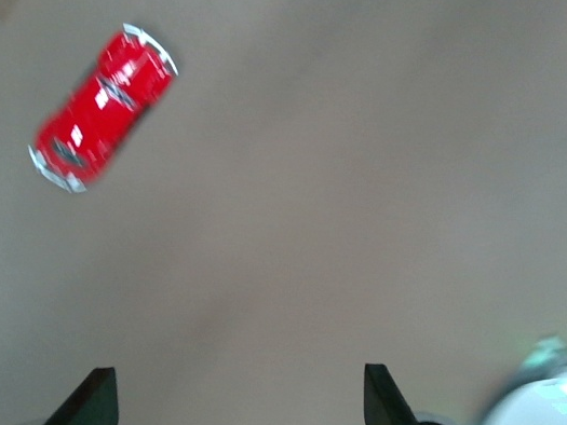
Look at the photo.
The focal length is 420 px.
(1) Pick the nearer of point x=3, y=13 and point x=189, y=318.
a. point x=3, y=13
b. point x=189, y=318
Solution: a
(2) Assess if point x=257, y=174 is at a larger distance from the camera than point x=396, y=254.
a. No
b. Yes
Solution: a
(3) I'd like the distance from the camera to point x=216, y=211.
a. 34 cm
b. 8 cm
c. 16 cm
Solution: a
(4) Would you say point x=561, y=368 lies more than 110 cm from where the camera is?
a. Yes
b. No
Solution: b
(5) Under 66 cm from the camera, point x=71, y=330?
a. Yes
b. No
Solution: a
